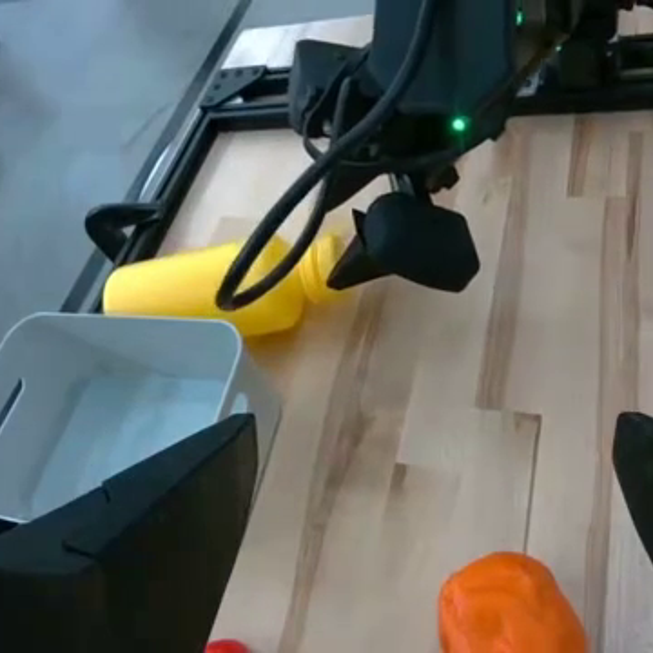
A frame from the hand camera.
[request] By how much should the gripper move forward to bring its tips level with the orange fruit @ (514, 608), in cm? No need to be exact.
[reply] 11
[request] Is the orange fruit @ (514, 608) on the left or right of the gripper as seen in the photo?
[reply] right
